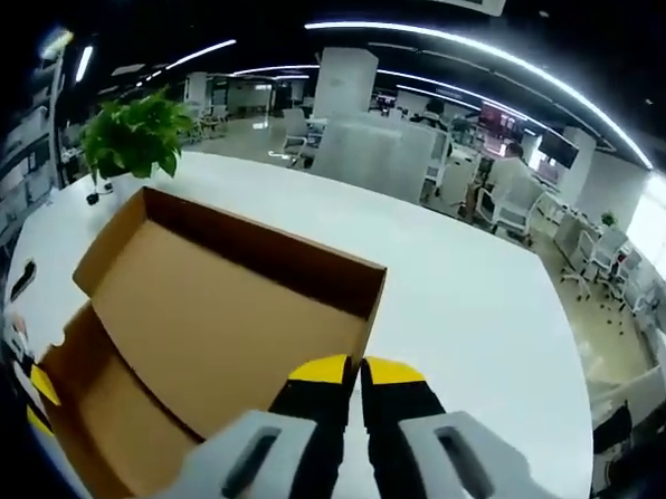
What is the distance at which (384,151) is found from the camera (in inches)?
32.71

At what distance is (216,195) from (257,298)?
546 millimetres

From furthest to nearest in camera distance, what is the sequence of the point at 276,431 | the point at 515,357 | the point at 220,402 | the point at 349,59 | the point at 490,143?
the point at 349,59 → the point at 490,143 → the point at 515,357 → the point at 220,402 → the point at 276,431

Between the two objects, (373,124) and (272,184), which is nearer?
(272,184)

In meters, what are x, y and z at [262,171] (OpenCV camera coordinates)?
(-0.267, -0.290, 0.813)

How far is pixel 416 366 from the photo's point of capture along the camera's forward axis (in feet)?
0.873

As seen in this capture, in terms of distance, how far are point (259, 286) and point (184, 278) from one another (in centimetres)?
7.7

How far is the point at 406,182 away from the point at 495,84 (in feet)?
16.178

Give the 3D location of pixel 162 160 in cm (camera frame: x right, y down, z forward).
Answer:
(-42.6, -21.9, 43.6)

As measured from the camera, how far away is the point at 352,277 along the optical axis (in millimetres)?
167

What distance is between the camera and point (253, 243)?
0.192 metres

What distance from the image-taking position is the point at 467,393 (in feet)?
0.748

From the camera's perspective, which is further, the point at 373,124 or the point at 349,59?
the point at 349,59

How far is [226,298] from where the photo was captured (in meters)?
0.173

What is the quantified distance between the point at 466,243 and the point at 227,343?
0.601m

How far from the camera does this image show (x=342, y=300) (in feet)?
0.570

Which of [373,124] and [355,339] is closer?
[355,339]

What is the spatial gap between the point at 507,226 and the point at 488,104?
60.78 inches

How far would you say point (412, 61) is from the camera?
362.3cm

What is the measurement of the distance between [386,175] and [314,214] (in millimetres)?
418

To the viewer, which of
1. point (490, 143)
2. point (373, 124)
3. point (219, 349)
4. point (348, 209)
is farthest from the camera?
point (490, 143)

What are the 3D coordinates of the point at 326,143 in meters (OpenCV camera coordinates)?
(-0.030, -0.438, 0.900)

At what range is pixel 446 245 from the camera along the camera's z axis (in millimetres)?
536
